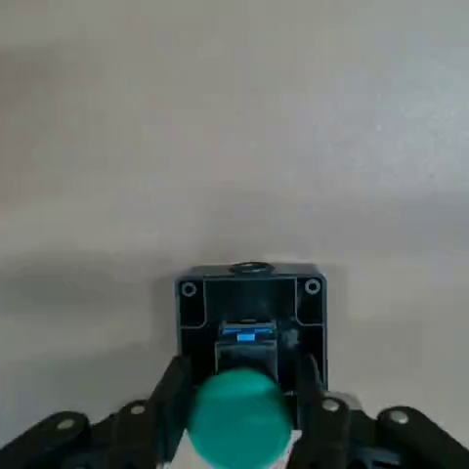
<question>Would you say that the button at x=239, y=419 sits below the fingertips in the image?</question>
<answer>Yes.</answer>
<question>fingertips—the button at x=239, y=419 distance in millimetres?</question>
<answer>24 millimeters.</answer>
